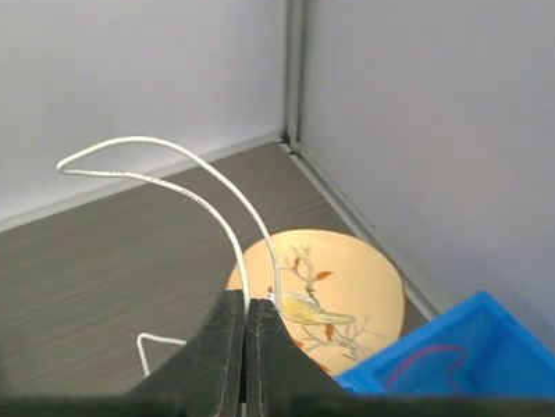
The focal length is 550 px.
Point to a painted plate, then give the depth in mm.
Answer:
(330, 289), 620 mm

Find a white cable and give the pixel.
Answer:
(203, 164)

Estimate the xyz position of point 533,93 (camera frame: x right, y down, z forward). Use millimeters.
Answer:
(210, -93, 461)

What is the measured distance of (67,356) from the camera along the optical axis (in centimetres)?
56.1

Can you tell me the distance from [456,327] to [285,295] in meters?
0.199

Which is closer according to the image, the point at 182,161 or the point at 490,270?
the point at 490,270

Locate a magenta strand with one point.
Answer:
[438,348]

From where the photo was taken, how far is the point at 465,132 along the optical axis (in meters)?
0.544

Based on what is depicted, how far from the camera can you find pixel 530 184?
491 millimetres

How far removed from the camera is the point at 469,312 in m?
0.481

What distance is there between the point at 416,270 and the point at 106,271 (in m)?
0.384

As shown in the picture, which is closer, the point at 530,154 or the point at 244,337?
the point at 244,337

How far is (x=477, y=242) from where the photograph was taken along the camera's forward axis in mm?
576

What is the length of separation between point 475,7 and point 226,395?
488mm

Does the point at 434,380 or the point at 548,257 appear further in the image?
the point at 434,380

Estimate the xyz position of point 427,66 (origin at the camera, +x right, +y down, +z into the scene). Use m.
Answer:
(0.150, -0.142, 0.562)

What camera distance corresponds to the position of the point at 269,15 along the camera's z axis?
73.0cm

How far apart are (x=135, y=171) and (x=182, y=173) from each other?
0.220 feet

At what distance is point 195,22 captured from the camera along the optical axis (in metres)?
0.685

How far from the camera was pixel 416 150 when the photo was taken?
62.0 cm
